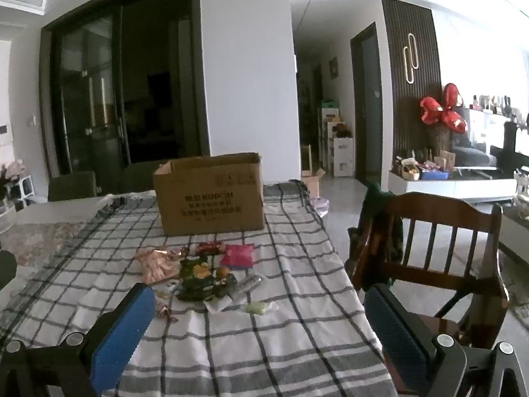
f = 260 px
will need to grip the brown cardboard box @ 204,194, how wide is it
Approx. 0.232 m.
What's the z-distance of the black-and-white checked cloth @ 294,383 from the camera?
Approx. 0.220 m.
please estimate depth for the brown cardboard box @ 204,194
Approx. 0.534 m.
